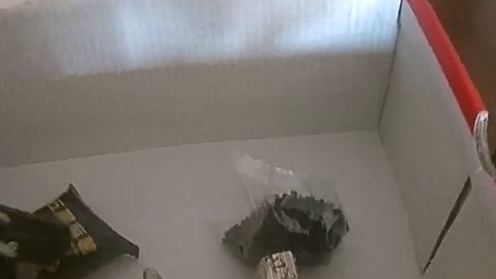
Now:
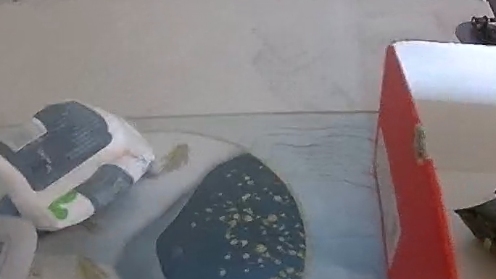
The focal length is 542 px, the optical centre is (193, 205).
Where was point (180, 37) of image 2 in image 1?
out of view
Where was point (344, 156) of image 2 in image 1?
out of view
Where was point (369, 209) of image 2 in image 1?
out of view
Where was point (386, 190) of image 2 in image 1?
out of view
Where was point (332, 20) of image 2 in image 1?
out of view
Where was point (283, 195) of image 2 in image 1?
out of view
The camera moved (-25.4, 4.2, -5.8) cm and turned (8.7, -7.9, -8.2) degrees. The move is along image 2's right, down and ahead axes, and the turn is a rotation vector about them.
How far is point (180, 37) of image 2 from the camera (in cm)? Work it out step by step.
Same point in image 1: out of view, so can't triangulate
Estimated depth ≈ 58.3 cm
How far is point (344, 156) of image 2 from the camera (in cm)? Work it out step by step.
Same point in image 1: out of view, so can't triangulate
Estimated depth ≈ 41.7 cm
